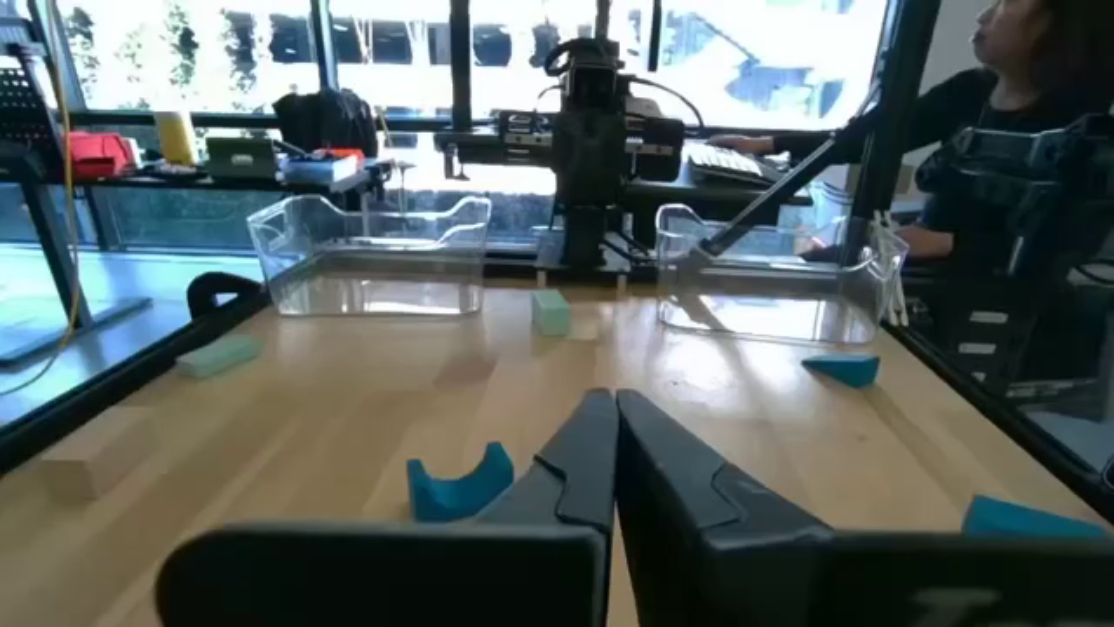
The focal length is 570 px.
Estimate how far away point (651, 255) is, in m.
0.80
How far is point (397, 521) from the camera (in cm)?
33.7
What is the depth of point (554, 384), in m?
0.50
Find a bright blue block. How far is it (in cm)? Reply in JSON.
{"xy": [996, 516], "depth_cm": 31.6}
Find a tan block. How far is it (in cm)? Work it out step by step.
Pixel: (98, 453)
Opposite edges: (83, 427), (120, 481)
Span in pixels = √((120 - 83)² + (481 - 427)²) = 65 px
Actual span ≈ 4.3 cm
Depth = focal length × actual span / span in pixels = 570 × 4.3 / 65 = 37.7 cm
